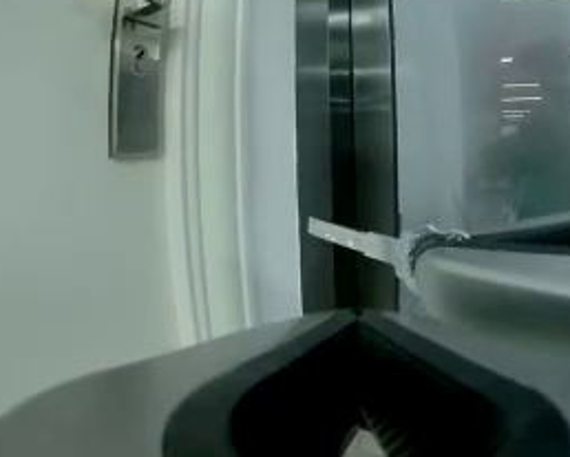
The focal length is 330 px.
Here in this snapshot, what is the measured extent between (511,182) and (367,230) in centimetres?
34.0

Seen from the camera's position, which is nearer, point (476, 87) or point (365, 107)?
point (476, 87)

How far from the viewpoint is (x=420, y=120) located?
0.645 meters

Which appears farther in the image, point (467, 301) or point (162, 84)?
point (162, 84)

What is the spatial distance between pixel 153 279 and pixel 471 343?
46.9 cm

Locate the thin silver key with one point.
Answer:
(350, 239)

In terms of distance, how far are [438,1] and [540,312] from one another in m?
0.745

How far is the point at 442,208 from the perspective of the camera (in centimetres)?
66.7

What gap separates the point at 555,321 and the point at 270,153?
588mm

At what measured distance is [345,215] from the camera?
2.396ft

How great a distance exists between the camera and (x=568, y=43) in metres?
0.424

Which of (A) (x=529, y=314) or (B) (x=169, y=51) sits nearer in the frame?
(A) (x=529, y=314)

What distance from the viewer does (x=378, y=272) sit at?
2.564ft

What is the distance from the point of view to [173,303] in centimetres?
51.6

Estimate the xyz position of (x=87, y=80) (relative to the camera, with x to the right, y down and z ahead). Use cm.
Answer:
(-24.7, -16.4, 36.2)

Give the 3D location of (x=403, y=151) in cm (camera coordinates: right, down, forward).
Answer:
(25.8, -16.6, 68.6)

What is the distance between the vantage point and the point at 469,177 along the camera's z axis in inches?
24.26

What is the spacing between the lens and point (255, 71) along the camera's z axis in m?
0.548
